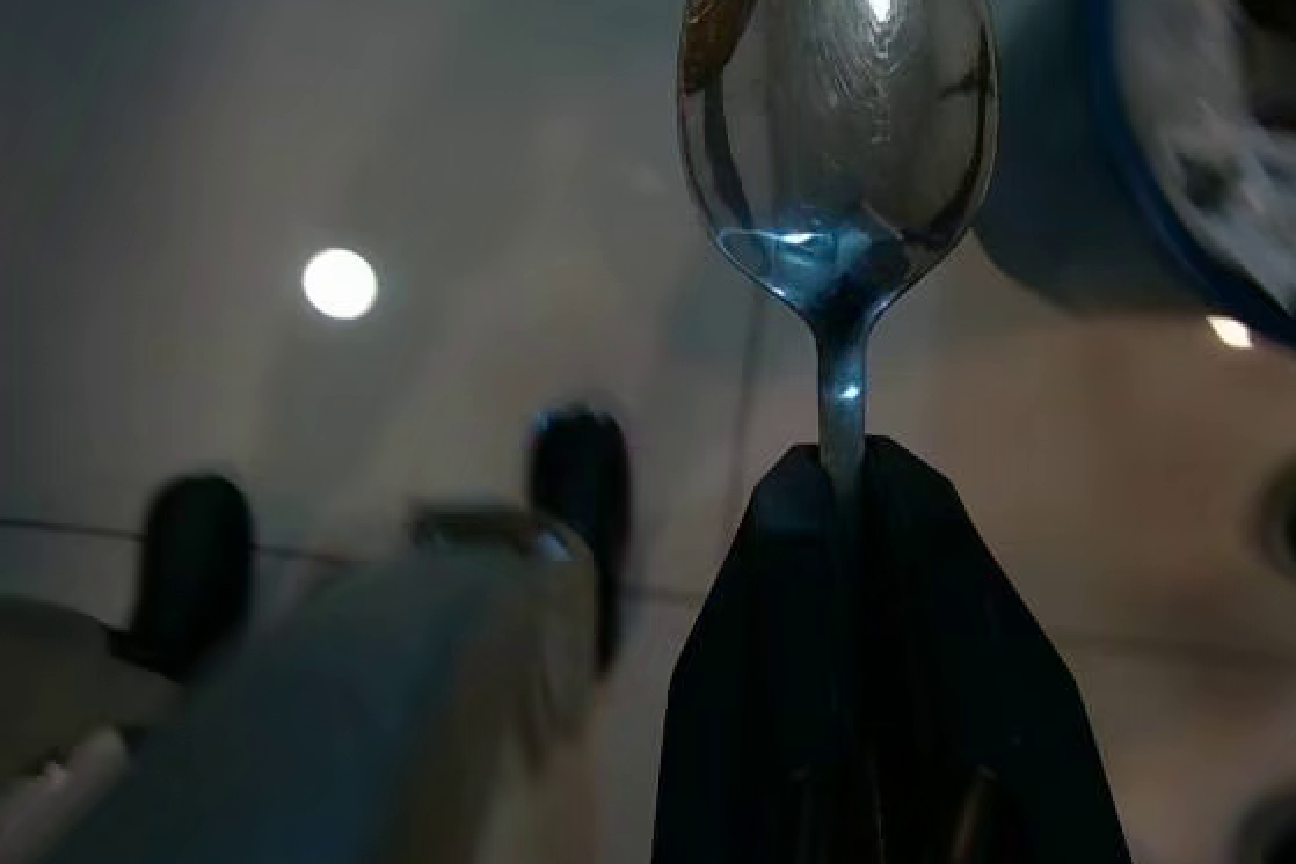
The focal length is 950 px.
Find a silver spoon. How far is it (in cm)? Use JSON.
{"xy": [840, 63], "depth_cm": 11.5}
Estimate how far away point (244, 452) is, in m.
0.64
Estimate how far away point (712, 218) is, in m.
0.12
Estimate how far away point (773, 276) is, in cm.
12.1
